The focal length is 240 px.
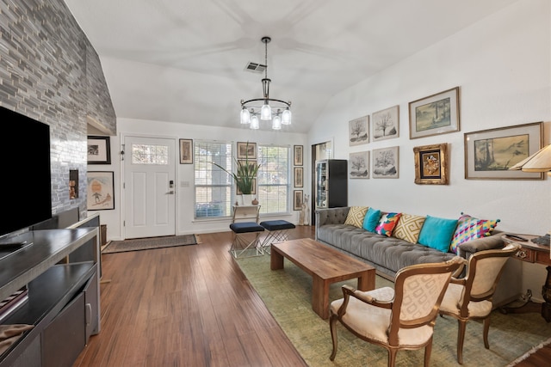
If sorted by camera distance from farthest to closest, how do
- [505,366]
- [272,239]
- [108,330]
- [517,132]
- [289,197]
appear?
1. [289,197]
2. [272,239]
3. [517,132]
4. [108,330]
5. [505,366]

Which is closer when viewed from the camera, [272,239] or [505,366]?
[505,366]

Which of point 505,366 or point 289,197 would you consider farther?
point 289,197

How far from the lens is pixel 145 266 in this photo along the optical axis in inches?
135

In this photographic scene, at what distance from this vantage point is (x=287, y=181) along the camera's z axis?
639cm

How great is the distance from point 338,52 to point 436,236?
279 cm

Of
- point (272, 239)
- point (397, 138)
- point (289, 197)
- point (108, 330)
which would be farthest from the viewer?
point (289, 197)

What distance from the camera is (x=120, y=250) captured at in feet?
13.5

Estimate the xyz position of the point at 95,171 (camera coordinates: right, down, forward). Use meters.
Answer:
(-3.50, -0.23, 4.63)

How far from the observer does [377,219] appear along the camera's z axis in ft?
12.3

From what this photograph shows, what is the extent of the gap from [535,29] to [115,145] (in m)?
6.25

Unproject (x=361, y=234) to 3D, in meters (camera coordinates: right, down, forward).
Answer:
(1.29, 0.76, 3.58)

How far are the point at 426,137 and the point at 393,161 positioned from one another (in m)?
0.59

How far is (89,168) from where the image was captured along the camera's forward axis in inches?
181

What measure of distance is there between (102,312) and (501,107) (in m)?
4.60

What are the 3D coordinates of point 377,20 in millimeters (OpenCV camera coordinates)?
(1164, -1867, 2719)

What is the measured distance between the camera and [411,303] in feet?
4.33

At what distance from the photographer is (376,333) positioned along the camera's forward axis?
4.66 ft

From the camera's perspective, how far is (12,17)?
1.65 m

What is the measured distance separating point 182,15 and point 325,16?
1596 mm

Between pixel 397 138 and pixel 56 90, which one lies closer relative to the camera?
pixel 56 90

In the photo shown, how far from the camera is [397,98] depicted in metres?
3.77

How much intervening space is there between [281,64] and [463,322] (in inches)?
149
